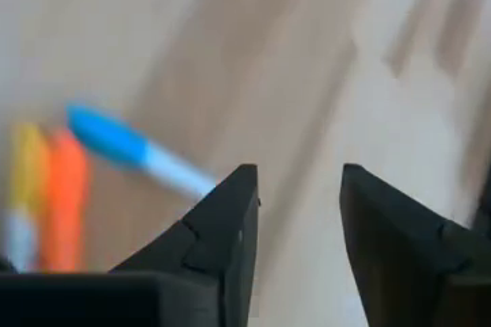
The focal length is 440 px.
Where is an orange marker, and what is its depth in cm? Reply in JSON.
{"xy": [67, 171], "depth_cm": 18.6}
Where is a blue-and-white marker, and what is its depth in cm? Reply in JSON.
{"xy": [110, 139], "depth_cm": 19.5}
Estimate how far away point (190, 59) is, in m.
0.22
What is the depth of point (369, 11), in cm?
27.6
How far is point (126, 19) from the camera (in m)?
0.21
